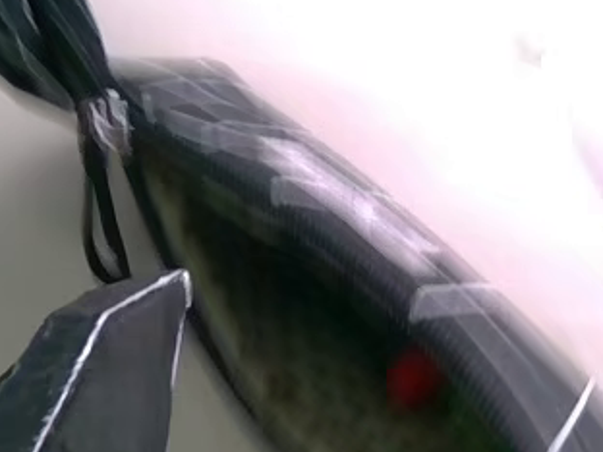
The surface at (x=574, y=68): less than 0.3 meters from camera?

No

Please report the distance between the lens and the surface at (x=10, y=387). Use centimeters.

7.1 centimeters

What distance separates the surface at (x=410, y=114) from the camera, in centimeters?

35.9 centimeters

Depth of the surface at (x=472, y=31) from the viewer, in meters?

0.416 meters

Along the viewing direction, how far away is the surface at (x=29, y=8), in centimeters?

20.1 centimeters

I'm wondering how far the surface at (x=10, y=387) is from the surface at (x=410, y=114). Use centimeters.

30.6 centimeters

